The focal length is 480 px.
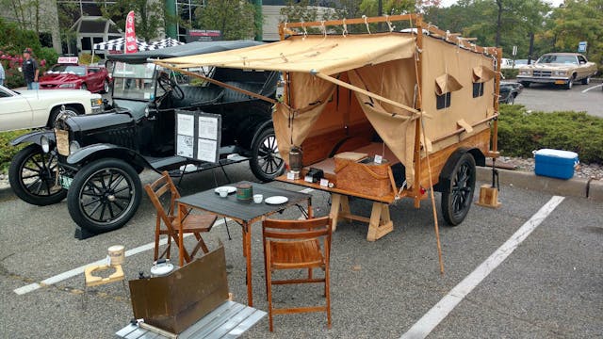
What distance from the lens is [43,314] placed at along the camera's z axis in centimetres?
398

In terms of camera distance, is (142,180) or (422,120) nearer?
(422,120)

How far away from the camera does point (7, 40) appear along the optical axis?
78.0ft

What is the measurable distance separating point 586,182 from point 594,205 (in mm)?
418

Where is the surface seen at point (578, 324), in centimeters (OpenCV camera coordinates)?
(213, 119, 371)

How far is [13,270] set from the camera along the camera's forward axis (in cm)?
480

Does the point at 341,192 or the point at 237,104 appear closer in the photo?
the point at 341,192

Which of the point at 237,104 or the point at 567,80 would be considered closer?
the point at 237,104

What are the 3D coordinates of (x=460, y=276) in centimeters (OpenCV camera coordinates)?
(150, 101, 455)

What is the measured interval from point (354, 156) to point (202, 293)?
2712 millimetres

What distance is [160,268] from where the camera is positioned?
320 centimetres

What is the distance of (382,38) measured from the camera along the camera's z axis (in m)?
4.90

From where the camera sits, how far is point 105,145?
5891mm

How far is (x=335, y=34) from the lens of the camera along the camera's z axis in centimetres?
548

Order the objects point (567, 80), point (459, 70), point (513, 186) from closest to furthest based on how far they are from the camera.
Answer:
point (459, 70), point (513, 186), point (567, 80)

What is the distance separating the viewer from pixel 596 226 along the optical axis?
5.75 metres

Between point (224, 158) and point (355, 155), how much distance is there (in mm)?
2688

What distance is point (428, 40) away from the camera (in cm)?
488

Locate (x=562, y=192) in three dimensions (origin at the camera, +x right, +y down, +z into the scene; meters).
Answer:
(3.76, 0.33, 6.94)

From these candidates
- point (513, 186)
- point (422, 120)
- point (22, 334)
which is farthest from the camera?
point (513, 186)

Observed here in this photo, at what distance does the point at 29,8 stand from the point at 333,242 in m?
27.8

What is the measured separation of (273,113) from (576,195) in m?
4.43

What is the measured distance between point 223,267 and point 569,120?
8.31 meters
